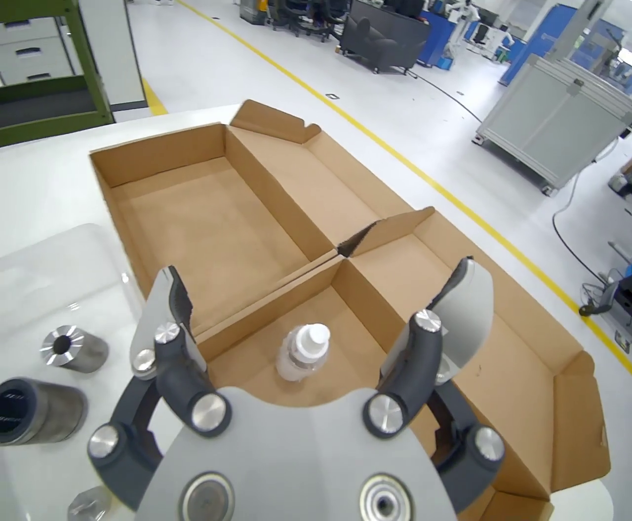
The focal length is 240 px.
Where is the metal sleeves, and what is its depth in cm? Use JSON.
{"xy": [74, 348], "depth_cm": 20.7}
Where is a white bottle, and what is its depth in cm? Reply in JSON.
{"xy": [301, 353], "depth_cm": 18.1}
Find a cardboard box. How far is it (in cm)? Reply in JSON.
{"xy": [494, 374], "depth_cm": 26.3}
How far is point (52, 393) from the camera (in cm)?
18.1
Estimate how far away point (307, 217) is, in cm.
32.2
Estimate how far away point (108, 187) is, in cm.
35.8
